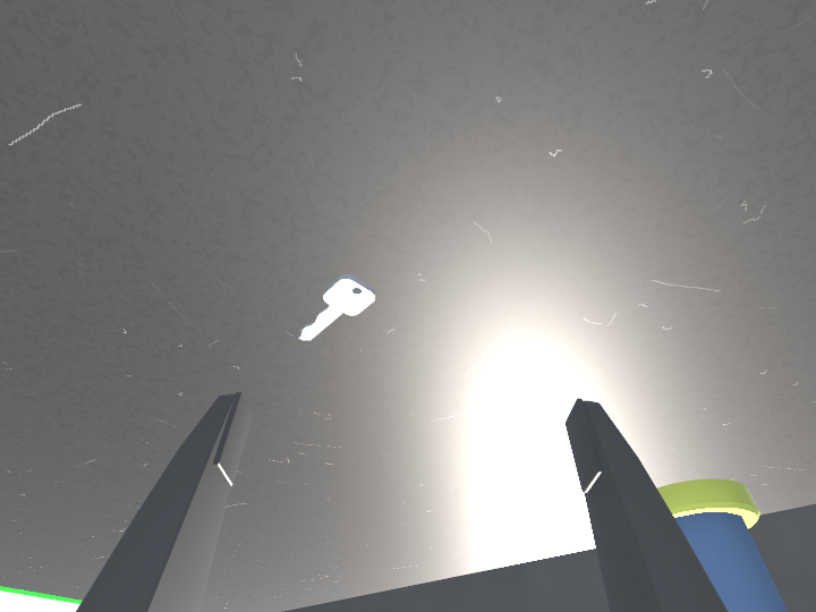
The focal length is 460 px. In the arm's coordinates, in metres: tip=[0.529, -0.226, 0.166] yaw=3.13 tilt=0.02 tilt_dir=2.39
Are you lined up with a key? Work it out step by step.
Key: pixel (340, 304)
Spot straight below the gripper: (409, 235)
Error right in the image ≈ -0.031 m
Error up in the image ≈ -0.036 m
Image right, in the arm's axes = (cos(yaw), sin(yaw)) = (cos(3.13), sin(3.13)) = (-1.000, 0.012)
Image up, in the arm's axes = (-sin(yaw), cos(yaw)) = (-0.012, -1.000)
Move = error right × image right + error up × image up = -0.031 × (-1.000, 0.012) + (-0.036) × (-0.012, -1.000) = (0.031, 0.036) m
Target = tip + move = (0.529, -0.226) + (0.031, 0.036) = (0.560, -0.190) m
Length of the move = √(0.031² + 0.036²) = 0.048 m
Lined up (within 0.02 m)? 0.048 ≥ 0.02, so no
